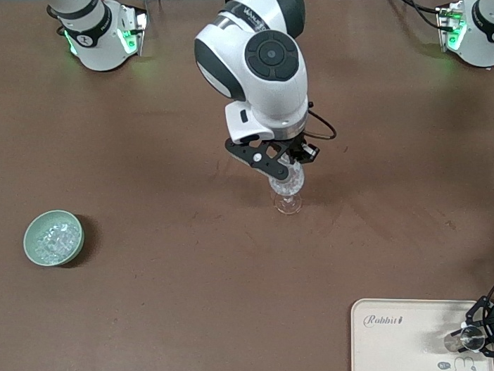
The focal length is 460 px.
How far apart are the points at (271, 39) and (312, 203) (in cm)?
60.4
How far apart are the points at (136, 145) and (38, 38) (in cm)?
48.0
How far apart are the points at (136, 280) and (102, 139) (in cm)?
40.1
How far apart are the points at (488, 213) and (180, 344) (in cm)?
78.7
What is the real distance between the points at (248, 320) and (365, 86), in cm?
69.5
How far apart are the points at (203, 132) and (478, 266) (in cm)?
76.2
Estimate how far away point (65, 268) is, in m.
1.102
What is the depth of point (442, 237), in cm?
110.3
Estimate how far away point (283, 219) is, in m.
1.133
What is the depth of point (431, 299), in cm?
105.1
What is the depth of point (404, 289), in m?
1.062
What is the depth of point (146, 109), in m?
1.248
